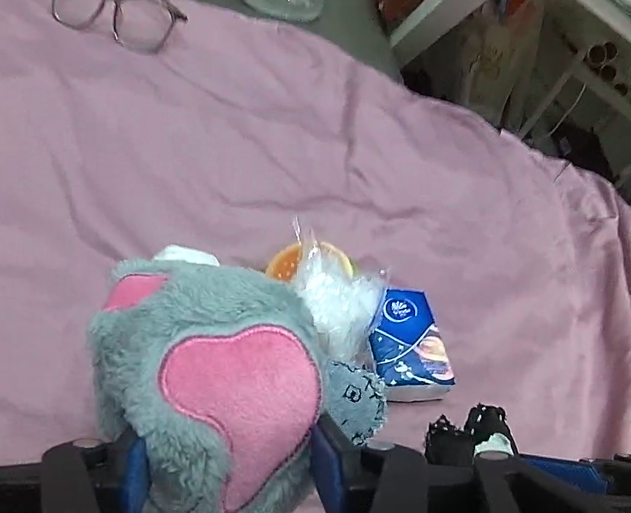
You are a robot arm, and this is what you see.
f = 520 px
Would you say the surface at (245, 219) is behind the surface at (335, 190), depth-wise, from the camera's view? Yes or no? Answer: No.
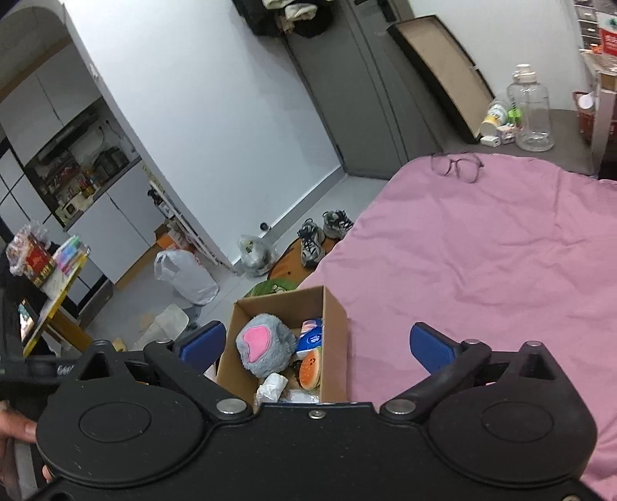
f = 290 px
Would you say the surface at (192, 294) is behind the surface at (229, 73), depth-wise, from the camera's view? Yes or no? Answer: Yes.
